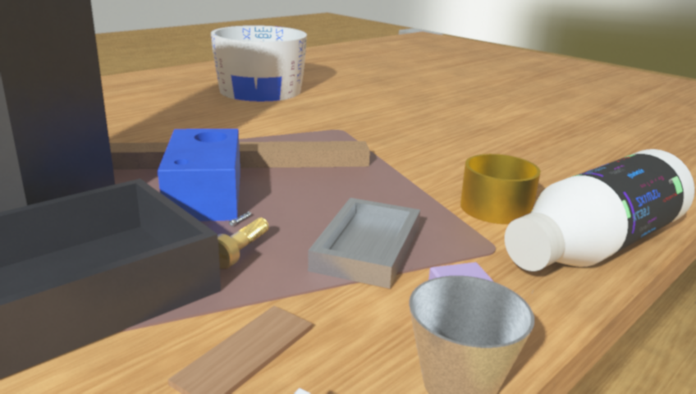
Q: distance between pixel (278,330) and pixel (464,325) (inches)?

3.5 inches.

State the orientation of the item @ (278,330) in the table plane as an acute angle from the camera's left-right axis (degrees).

56 deg.

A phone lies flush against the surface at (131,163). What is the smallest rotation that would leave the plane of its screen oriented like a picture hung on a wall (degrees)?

0 deg.

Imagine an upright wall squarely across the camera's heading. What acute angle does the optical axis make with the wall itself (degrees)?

65 deg.

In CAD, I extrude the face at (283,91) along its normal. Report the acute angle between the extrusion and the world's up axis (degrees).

82 deg.

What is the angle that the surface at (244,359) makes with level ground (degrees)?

0 deg.

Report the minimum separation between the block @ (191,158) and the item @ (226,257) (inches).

1.1 inches.

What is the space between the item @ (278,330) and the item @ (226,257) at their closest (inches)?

1.7 inches.

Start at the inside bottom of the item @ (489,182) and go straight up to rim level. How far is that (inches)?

1.2 inches.

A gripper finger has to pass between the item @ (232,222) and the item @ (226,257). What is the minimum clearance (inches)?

0.8 inches.

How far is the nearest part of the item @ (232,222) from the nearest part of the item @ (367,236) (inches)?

2.4 inches.

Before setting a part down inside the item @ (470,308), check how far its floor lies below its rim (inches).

1.3 inches.

